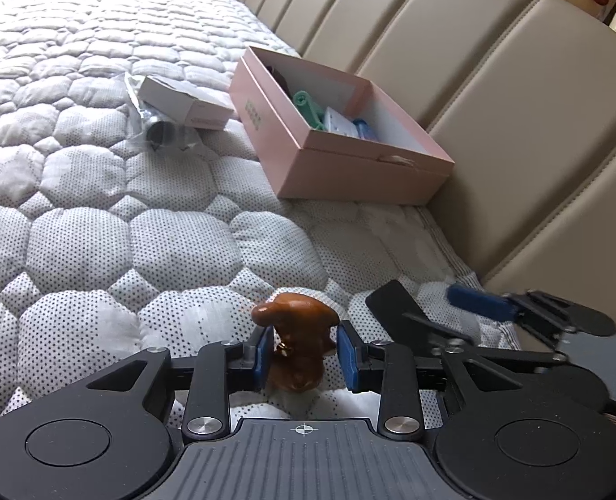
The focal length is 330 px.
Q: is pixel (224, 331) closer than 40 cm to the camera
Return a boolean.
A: True
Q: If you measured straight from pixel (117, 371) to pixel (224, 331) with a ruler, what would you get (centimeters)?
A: 9.6 cm
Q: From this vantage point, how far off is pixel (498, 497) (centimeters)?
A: 3.8 cm
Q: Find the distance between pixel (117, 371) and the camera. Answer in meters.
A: 0.074 m
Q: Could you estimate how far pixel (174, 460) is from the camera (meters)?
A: 0.052 m
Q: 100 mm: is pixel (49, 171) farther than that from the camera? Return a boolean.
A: True
